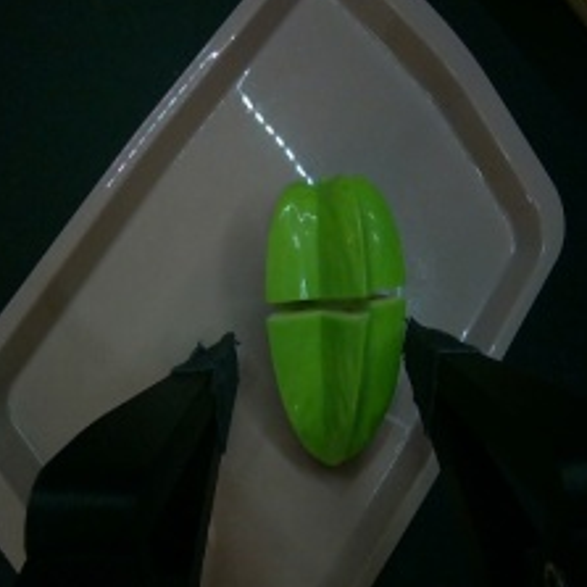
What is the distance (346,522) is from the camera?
0.515 ft

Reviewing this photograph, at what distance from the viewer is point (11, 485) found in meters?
0.142

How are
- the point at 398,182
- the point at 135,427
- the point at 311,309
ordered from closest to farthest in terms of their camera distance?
the point at 135,427 < the point at 311,309 < the point at 398,182

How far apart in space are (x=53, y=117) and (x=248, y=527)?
0.139m

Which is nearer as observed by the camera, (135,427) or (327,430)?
(135,427)

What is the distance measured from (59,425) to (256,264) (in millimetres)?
84

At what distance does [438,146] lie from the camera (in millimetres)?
176

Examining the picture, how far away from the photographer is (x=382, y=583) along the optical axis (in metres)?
0.157

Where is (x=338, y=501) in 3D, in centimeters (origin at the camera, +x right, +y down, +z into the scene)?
(1.7, 6.0, 15.7)

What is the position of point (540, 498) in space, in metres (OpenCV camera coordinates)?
(0.047, 0.029, 0.076)

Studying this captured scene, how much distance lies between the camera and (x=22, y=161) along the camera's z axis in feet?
0.515

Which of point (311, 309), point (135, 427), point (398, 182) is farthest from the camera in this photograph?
point (398, 182)

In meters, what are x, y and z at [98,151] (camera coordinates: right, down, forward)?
(-0.075, -0.041, 0.161)

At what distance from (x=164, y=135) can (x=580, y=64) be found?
18.9 centimetres

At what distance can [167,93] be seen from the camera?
6.52 inches

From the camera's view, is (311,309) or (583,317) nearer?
(311,309)

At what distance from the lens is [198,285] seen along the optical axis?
159 millimetres

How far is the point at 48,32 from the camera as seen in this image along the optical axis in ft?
0.534

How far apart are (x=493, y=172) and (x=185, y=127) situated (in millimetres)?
129

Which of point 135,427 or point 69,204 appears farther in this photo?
point 69,204

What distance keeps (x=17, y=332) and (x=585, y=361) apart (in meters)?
0.226

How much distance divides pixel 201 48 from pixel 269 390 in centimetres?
10.7

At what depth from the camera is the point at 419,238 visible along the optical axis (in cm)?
17.2
